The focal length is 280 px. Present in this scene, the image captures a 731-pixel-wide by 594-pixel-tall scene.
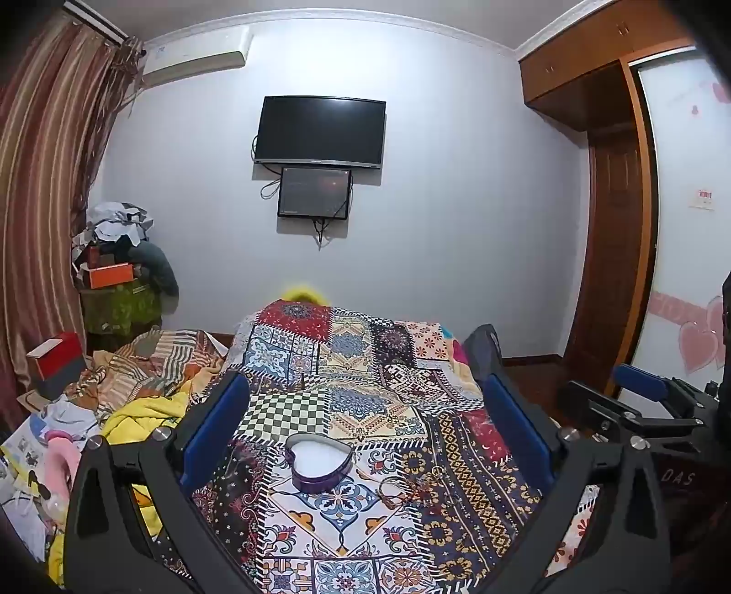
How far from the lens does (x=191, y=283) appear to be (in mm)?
1577

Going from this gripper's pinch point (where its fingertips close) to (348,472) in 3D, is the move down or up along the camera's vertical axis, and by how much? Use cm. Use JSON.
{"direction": "down", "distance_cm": 23.6}

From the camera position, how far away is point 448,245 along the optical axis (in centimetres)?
170.7

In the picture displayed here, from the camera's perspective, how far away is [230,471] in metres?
0.325

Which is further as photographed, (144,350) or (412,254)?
(412,254)

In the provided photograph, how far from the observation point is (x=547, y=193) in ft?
5.547

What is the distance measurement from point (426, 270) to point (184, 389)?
4.834ft

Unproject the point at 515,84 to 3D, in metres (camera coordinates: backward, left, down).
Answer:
(-1.468, -1.145, -1.616)

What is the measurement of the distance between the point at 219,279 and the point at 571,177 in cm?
273.4

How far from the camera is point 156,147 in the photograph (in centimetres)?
131.5

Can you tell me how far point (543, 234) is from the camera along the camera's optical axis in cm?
176.3

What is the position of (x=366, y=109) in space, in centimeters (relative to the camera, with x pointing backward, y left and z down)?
(-139.4, -0.1, -108.6)

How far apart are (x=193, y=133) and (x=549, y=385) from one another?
3079mm

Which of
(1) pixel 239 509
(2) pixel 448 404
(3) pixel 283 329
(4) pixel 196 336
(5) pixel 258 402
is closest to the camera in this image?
(1) pixel 239 509

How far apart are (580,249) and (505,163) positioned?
988 mm

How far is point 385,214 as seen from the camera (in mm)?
1624

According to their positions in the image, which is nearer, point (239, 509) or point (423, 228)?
point (239, 509)

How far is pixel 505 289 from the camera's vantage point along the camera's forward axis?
1.830m

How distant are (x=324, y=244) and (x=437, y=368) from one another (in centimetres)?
103.7

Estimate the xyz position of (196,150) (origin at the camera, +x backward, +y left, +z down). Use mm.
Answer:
(-1378, 1089, -922)

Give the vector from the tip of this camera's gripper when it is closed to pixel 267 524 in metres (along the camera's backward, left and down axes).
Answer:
(-0.113, 0.123, 0.251)

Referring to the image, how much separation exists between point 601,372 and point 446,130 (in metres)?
2.004

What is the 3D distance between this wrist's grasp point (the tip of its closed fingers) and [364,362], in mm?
737

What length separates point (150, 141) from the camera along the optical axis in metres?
1.294

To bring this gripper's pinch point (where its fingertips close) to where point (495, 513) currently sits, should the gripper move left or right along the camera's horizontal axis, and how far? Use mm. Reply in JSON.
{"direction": "right", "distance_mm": 177}

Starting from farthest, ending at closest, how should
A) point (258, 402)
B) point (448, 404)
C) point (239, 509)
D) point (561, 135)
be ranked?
point (561, 135) > point (448, 404) > point (258, 402) > point (239, 509)
